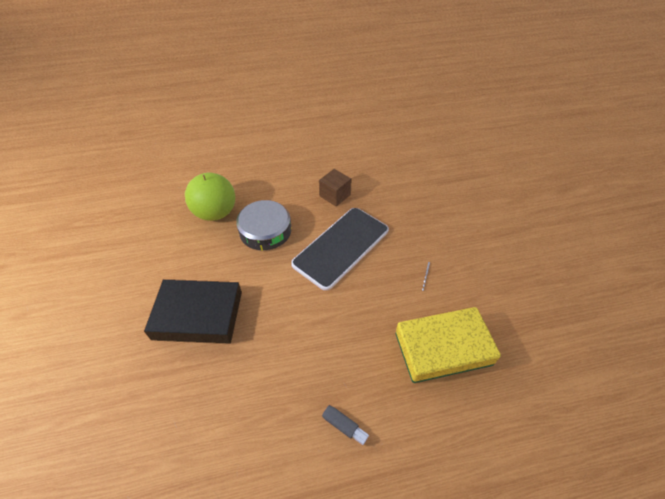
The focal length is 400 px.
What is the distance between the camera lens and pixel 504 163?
2.539 ft

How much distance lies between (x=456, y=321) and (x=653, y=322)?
0.287 meters

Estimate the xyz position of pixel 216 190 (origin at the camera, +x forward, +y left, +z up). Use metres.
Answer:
(0.631, 0.181, 0.091)

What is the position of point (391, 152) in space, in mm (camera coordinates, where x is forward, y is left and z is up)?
(794, -115, 190)

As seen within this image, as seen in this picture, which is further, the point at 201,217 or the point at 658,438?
the point at 201,217

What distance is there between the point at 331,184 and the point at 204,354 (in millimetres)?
333

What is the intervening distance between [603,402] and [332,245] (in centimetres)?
40.8

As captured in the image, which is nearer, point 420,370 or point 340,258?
point 420,370

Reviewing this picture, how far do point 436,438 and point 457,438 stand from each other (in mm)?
24

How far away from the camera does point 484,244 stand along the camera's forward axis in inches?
25.57

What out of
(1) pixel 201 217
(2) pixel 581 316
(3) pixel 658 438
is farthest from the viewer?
(1) pixel 201 217

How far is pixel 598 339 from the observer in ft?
1.796

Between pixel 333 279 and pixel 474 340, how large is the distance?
20.9 centimetres

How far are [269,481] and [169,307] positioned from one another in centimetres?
25.3

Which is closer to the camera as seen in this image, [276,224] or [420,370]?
[420,370]

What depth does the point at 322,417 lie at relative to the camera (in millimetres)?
478

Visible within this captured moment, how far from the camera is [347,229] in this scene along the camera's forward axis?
0.659 m

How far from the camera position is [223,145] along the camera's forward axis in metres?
0.808

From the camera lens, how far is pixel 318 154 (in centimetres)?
79.0

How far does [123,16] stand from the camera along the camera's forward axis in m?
1.180

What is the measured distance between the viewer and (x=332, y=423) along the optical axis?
18.55 inches

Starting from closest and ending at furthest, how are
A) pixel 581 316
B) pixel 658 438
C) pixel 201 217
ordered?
pixel 658 438
pixel 581 316
pixel 201 217

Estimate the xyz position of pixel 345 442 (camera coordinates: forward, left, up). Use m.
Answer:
(0.468, -0.015, -0.222)
